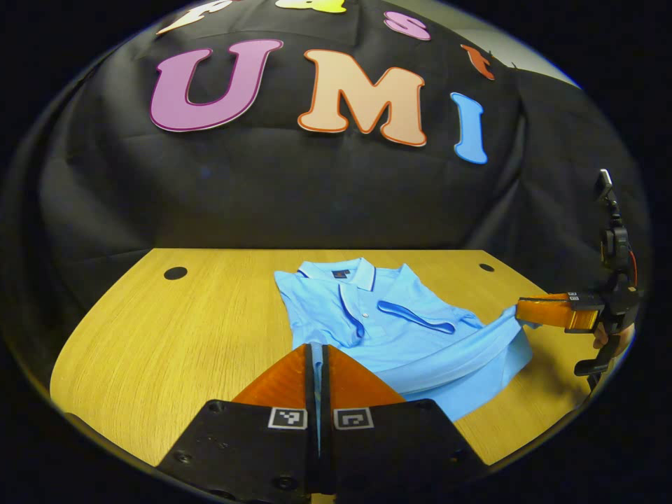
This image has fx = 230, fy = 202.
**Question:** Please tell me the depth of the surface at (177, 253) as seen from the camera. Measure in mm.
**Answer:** That's 458 millimeters.

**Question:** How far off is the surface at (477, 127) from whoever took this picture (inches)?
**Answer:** That's 19.8 inches.

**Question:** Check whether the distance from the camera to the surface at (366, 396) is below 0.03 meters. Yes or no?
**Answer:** no

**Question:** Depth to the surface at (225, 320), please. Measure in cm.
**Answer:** The camera is 28.3 centimeters from the surface at (225, 320).

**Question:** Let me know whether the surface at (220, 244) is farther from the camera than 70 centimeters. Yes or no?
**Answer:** no

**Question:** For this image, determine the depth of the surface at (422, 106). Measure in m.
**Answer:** Its depth is about 0.443 meters.

